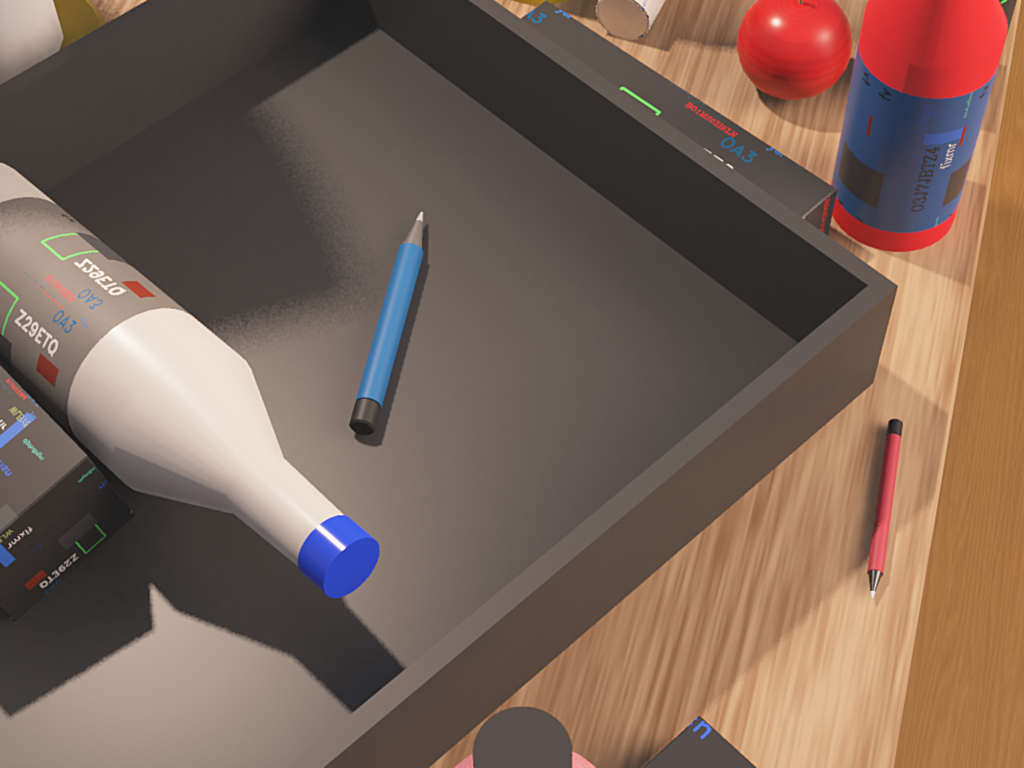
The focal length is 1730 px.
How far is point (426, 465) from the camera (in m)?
0.823
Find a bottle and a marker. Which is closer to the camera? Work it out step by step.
Bottle: pixel (154, 389), depth ≈ 73.9 cm
Marker: pixel (388, 333), depth ≈ 85.5 cm
Depths: 73.9 < 85.5
Closer to the camera: bottle
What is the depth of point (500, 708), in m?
0.751
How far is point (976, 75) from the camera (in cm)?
80.7
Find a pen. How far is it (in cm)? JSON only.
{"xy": [884, 503], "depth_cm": 80.2}
